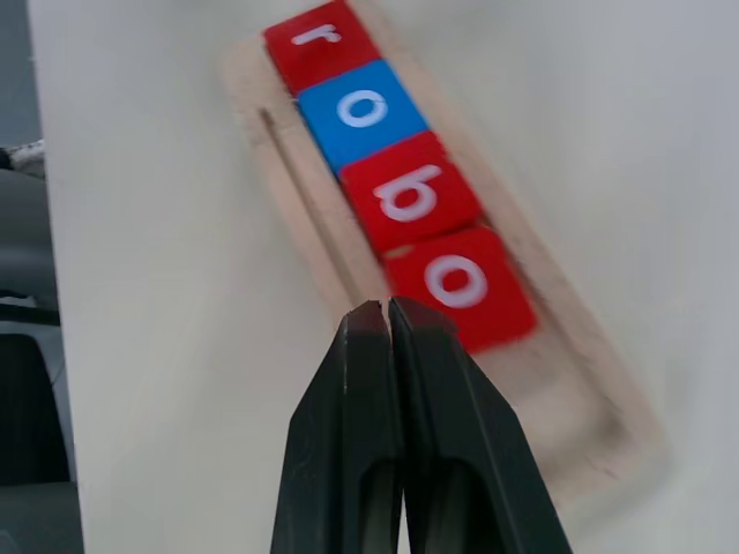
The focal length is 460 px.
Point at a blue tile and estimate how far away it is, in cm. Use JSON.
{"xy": [360, 112], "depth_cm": 14.0}
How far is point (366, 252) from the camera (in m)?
0.128
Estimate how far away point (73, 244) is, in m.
0.168
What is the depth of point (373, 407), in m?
0.063
